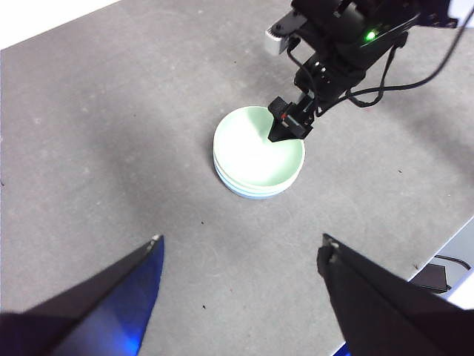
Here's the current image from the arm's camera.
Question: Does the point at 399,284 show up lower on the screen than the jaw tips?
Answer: Yes.

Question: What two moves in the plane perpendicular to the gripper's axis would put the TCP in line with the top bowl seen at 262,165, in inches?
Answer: Move 1.2 inches to the right and 3.6 inches down.

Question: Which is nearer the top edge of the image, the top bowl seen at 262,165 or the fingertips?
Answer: The top bowl seen at 262,165 is nearer the top of the image than the fingertips.

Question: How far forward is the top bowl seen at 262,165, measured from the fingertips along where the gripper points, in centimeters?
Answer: It's 38.4 centimeters.

